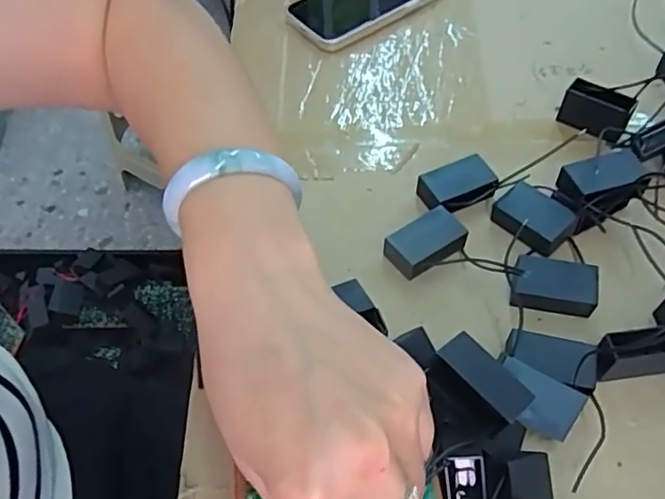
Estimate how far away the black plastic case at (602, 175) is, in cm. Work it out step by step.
Edge pixels: (557, 191), (644, 163)
Actual span ≈ 6.0 cm
Apparent span = sqrt((644 - 557)^2 + (191 - 163)^2) = 91 px
Focal length ≈ 570 px
Depth = focal length * actual span / apparent span = 570 * 6.0 / 91 = 37.6 cm
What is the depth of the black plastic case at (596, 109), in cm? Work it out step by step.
Edge pixels: (562, 98), (629, 122)
Actual span ≈ 5.3 cm
Apparent span = sqrt((629 - 562)^2 + (122 - 98)^2) = 71 px
Depth = focal length * actual span / apparent span = 570 * 5.3 / 71 = 42.5 cm
